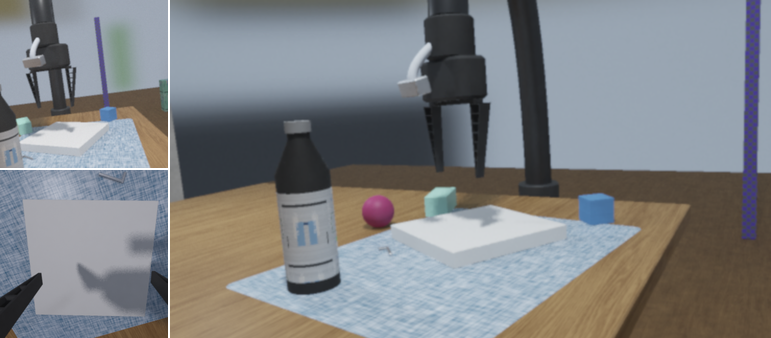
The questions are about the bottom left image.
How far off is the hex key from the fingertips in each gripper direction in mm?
Right 27 mm; up 114 mm; forward 98 mm
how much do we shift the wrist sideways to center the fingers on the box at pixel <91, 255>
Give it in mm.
Left 8 mm
